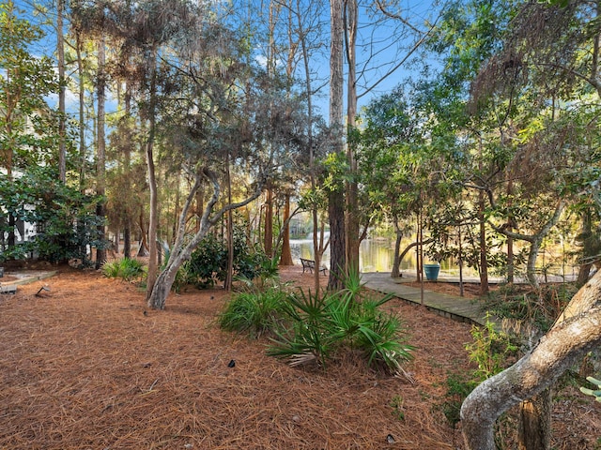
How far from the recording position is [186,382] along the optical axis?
2.40 metres

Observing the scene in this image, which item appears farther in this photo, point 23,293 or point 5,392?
point 23,293

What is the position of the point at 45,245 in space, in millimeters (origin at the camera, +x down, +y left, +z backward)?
(498, 6290, -7801)

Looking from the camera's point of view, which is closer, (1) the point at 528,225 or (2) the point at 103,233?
(1) the point at 528,225

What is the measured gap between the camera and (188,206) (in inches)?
197

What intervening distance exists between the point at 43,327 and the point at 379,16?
28.5 feet

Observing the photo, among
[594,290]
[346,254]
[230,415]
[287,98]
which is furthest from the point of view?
[346,254]

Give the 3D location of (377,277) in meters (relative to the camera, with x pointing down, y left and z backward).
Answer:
(1.59, -2.32, -9.46)

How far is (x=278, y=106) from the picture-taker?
4.88m

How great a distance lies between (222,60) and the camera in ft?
15.3

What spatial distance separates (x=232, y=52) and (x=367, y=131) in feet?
8.72

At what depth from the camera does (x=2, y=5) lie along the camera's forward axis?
7.68 metres

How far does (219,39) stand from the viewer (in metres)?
4.48

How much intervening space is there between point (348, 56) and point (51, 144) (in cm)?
823

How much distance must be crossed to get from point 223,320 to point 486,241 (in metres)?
5.33

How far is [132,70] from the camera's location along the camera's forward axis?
463 centimetres

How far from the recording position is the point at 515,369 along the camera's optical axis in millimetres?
1335

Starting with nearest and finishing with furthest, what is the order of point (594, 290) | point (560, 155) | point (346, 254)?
point (594, 290), point (560, 155), point (346, 254)

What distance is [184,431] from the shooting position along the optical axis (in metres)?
1.88

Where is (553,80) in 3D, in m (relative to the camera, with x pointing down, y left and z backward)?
(-1.61, -2.81, -3.51)

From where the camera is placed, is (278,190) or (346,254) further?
(278,190)

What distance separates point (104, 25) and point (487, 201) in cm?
685

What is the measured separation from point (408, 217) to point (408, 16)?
4.71 meters
